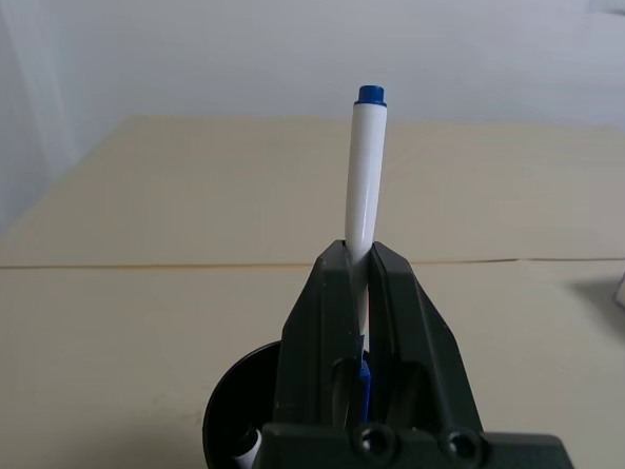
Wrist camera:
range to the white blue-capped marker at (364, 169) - 121 mm
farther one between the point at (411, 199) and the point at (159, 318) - the point at (411, 199)
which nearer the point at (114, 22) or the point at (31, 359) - the point at (31, 359)
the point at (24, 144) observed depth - 722 mm
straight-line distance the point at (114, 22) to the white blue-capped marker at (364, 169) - 768 mm
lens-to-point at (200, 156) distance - 639 mm
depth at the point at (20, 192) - 728 mm
